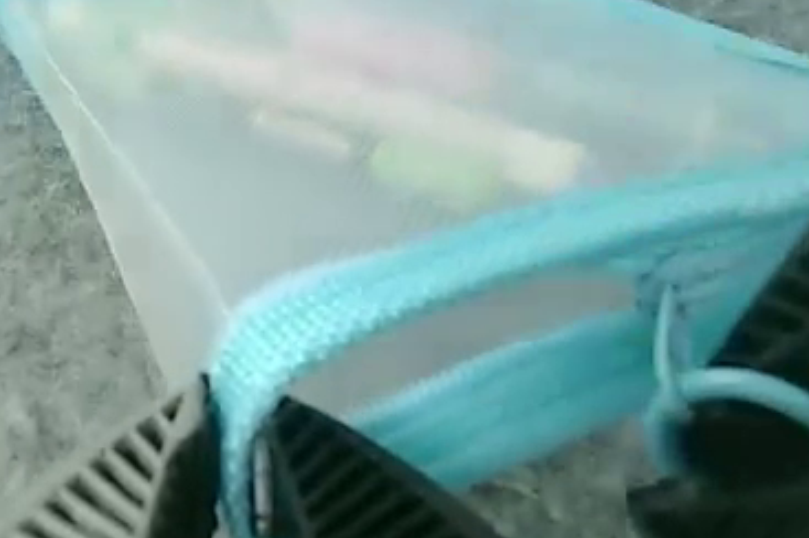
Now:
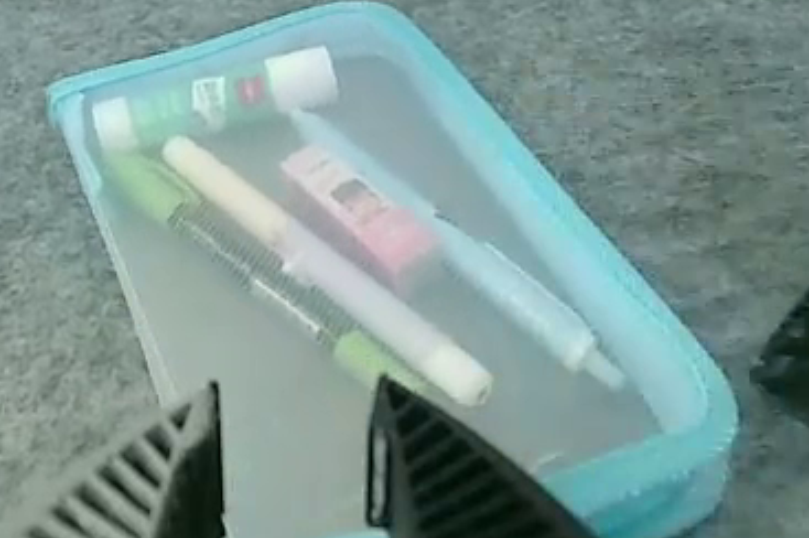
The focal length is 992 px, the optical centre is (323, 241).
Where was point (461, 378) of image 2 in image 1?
hidden
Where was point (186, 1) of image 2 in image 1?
out of view
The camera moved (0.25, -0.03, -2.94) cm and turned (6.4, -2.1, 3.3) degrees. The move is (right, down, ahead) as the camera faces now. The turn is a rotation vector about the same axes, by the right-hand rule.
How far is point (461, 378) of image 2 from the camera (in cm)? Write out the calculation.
Match in image 1: hidden, so can't triangulate
Estimated depth ≈ 23.0 cm
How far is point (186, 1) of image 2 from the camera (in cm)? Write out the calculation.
Match in image 1: out of view, so can't triangulate
Estimated depth ≈ 37.2 cm
